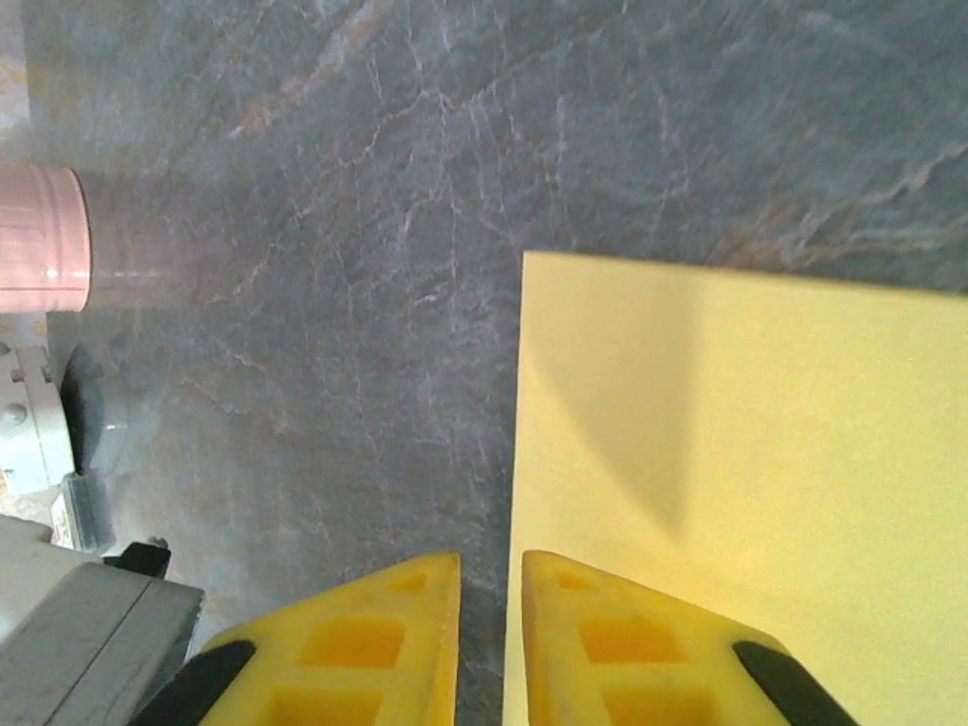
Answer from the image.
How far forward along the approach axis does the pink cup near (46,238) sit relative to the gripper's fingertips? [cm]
~26.6 centimetres
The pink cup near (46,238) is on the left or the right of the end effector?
left
